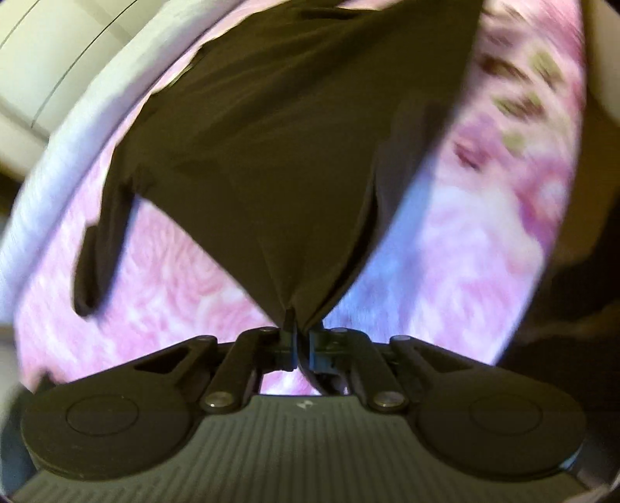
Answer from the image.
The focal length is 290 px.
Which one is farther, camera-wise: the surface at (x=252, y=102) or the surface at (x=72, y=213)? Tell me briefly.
The surface at (x=72, y=213) lies farther out.
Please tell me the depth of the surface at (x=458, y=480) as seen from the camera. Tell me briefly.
Close to 3.6 cm.
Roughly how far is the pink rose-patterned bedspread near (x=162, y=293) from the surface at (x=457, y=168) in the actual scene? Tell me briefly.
About 32.8 cm.
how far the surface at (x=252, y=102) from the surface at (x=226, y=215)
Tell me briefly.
Roughly 16.4 cm in a straight line.
